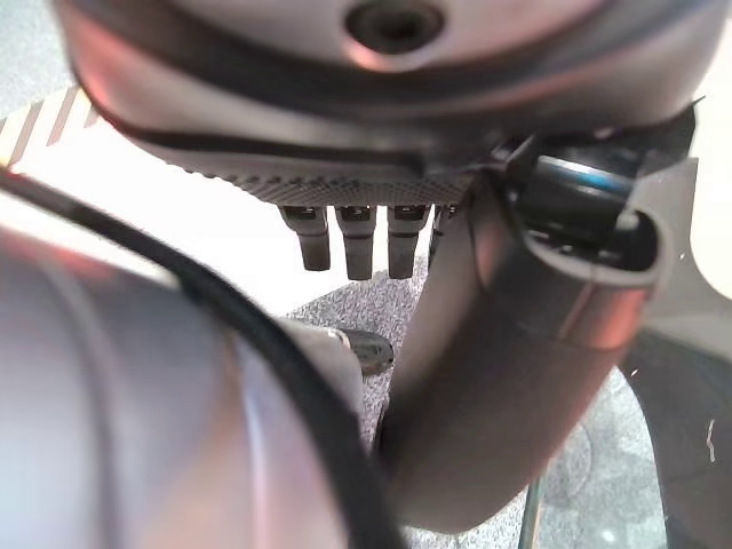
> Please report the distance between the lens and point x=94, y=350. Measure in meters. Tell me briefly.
0.078 meters or so.
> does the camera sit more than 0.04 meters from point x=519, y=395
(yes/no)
Yes.
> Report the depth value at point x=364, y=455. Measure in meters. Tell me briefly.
0.088 meters or so.
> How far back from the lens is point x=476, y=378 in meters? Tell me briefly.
0.072 meters.
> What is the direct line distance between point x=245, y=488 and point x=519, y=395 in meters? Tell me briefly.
Just about 0.062 meters.
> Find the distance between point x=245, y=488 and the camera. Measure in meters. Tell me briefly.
Maybe 0.076 meters.
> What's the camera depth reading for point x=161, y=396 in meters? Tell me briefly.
Roughly 0.079 meters.
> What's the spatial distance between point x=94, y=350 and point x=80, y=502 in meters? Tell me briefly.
Roughly 0.032 meters.
